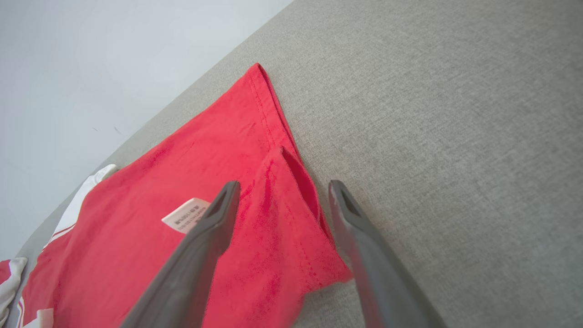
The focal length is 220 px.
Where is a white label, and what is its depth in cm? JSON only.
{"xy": [186, 214], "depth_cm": 13.1}
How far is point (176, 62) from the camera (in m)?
0.490
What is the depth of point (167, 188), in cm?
22.5
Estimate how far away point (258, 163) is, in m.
0.180
